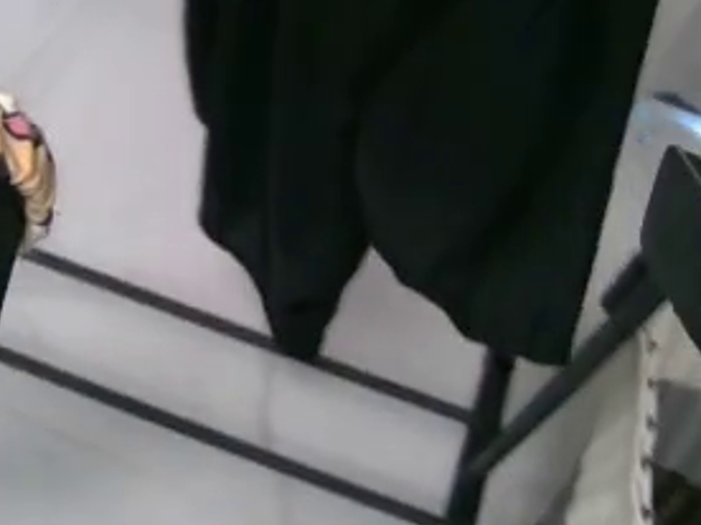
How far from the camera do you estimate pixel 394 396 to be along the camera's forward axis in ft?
3.616

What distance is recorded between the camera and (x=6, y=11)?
1306mm

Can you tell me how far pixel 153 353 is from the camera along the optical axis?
3.521 ft

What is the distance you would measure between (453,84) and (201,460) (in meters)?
0.807

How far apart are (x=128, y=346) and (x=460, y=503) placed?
0.464 m

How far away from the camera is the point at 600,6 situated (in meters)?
0.266

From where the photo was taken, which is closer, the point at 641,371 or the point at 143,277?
the point at 641,371

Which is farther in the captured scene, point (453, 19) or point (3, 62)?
point (3, 62)

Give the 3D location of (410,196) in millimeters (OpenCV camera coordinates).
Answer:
(25, -29, 358)

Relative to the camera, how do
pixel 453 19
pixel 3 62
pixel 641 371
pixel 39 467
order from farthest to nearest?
pixel 3 62
pixel 39 467
pixel 641 371
pixel 453 19

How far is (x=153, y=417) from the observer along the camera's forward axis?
103.0cm

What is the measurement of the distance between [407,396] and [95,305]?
1.419ft

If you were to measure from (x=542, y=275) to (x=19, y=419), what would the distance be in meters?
0.843

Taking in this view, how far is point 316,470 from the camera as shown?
1.038 meters

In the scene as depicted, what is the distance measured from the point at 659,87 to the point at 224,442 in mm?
874

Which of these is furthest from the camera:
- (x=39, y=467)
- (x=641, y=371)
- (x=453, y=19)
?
(x=39, y=467)

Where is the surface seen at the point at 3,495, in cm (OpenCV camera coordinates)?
(-40.8, 27.5, 95.4)

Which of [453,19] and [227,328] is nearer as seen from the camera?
[453,19]

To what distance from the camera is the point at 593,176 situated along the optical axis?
307 millimetres

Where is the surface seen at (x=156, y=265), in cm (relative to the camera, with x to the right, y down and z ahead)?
(-27.4, 0.3, 114.0)

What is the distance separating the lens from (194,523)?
985 millimetres

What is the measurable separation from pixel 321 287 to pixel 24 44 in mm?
911

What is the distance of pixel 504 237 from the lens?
1.102 feet
